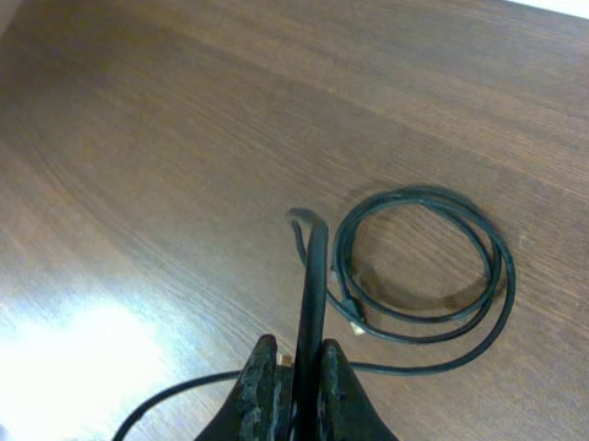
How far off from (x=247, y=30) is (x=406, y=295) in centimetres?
37.0

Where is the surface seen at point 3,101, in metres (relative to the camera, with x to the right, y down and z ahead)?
(-0.495, -0.203, 0.686)

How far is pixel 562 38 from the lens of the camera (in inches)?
13.13

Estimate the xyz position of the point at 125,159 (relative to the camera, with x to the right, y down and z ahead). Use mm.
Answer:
(-220, -79, 525)

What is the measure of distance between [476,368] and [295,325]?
0.522 ft

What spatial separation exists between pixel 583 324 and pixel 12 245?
0.687m

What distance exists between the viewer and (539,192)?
31.5 centimetres

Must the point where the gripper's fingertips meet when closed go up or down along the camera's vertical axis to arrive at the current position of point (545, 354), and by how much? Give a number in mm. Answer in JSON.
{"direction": "down", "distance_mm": 66}

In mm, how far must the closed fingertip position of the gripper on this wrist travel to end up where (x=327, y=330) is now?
277

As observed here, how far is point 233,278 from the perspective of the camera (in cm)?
41.5

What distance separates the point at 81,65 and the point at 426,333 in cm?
62.1

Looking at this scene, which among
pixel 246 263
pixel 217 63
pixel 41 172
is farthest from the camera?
pixel 41 172

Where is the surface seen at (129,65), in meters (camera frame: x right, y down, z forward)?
(-0.234, -0.220, 0.569)

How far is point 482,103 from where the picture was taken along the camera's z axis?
350mm

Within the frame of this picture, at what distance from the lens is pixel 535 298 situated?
29.9 centimetres

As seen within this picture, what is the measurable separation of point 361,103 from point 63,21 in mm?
569

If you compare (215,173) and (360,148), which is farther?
(215,173)

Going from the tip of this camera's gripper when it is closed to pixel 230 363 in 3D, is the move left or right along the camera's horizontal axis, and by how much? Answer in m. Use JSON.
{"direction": "left", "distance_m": 0.066}

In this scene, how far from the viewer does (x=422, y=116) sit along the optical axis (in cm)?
37.0

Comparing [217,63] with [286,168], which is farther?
[217,63]

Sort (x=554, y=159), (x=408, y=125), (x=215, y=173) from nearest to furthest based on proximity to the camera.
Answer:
(x=554, y=159)
(x=408, y=125)
(x=215, y=173)

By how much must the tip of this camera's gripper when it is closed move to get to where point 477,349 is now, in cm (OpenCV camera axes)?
(14.1, 6.7, 21.3)

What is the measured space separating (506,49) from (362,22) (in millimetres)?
150

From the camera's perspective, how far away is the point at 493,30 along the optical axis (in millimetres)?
361

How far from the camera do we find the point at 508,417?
28.9 cm

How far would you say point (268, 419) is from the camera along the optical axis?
61 millimetres
